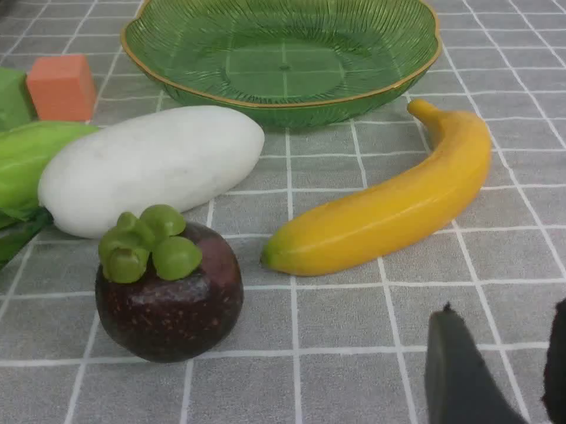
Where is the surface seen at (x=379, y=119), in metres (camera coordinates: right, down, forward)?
(0.073, -0.070, 0.403)

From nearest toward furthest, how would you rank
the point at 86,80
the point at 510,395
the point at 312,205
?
the point at 510,395 → the point at 312,205 → the point at 86,80

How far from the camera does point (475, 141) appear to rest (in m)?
0.320

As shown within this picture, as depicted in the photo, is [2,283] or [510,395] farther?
[2,283]

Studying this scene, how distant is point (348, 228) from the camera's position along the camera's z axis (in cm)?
27.4

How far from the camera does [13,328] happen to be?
268mm

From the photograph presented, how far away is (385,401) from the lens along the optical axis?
0.232 m

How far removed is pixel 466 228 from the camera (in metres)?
0.311

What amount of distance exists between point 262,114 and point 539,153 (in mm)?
191

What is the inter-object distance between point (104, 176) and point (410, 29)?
29.1 cm

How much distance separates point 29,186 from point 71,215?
0.165 feet

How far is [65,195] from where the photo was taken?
0.912 feet

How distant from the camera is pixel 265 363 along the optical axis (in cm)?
24.8

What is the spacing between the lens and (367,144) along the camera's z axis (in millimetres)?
378

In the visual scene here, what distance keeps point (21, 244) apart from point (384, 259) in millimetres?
194

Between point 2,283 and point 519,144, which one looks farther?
point 519,144

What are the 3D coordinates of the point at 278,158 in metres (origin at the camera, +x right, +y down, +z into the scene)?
(-0.003, -0.037, 0.370)

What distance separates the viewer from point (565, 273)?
11.15 inches

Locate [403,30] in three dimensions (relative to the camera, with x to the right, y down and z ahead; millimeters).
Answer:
(102, -154, 456)

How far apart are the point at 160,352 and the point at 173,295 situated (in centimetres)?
2.8

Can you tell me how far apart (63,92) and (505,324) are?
32.9cm

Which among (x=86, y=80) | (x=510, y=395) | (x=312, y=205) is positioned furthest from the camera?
(x=86, y=80)

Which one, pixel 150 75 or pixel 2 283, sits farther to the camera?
pixel 150 75
